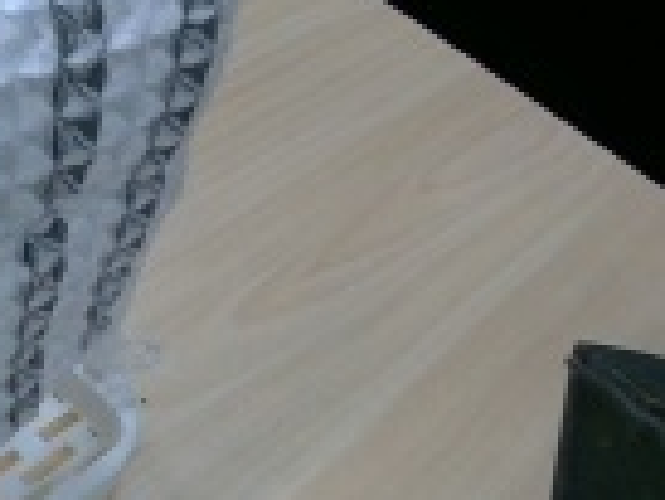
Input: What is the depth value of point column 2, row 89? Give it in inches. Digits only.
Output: 6.4
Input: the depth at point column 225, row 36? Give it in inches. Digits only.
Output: 8.8
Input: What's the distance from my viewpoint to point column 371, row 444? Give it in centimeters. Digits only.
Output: 39.0
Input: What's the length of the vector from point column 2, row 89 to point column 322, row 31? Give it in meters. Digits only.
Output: 0.431
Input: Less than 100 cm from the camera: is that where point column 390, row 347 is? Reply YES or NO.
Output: YES
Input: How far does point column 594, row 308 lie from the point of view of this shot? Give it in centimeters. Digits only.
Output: 50.0
